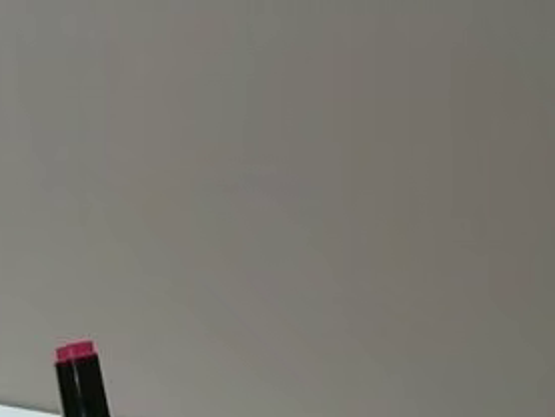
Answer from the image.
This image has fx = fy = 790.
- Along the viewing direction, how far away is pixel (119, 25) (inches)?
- Close to 15.6 inches.
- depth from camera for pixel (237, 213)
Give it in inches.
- It's roughly 16.0 inches from the lens.
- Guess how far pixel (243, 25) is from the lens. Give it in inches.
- About 14.8 inches from the camera.
